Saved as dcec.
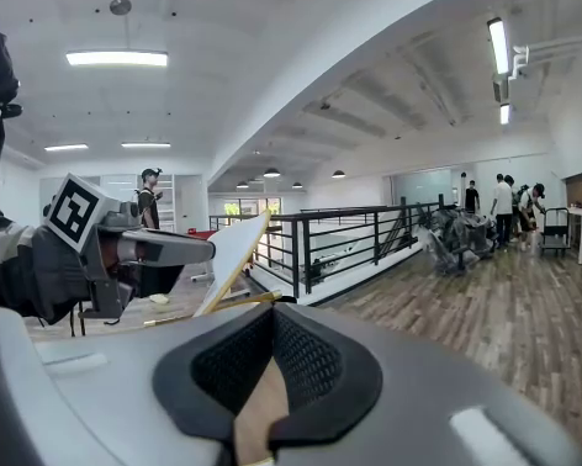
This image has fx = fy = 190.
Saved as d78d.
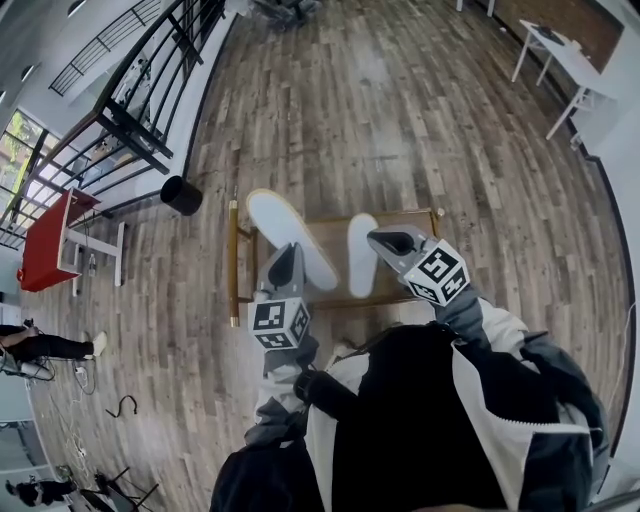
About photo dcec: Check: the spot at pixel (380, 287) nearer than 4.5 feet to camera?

nope

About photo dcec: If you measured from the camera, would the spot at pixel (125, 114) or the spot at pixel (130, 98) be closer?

spot at pixel (130, 98)

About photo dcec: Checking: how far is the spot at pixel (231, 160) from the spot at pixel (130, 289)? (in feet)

12.7

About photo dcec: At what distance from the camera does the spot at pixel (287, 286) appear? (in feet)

7.5

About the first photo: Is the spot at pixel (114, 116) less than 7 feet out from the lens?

nope

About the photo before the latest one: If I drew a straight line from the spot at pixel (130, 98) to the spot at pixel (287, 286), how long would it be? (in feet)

16.0

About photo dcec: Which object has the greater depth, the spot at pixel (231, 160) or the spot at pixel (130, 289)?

spot at pixel (231, 160)

